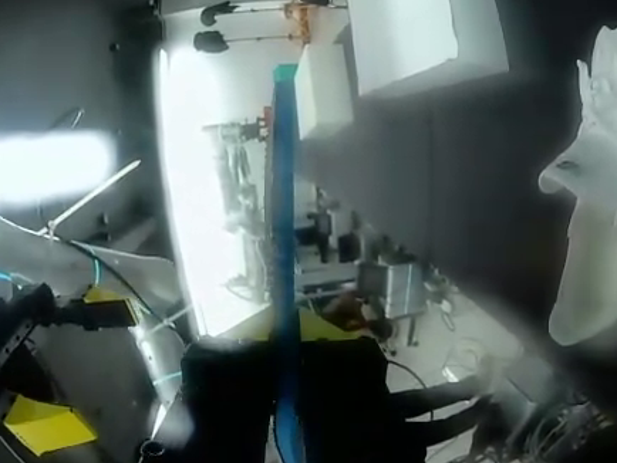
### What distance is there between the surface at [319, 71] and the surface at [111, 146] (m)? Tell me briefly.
My estimate is 3.83 m.

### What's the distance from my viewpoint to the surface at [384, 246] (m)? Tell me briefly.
About 2.38 m.

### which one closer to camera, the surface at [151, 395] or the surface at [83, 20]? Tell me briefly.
the surface at [83, 20]

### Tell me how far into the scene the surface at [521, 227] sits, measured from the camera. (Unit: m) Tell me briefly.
0.35 m, roughly.

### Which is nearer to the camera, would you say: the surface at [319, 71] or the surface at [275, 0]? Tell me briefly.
It looks like the surface at [319, 71] is nearer.

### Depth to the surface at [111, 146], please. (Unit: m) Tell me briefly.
I'd say 3.47 m.

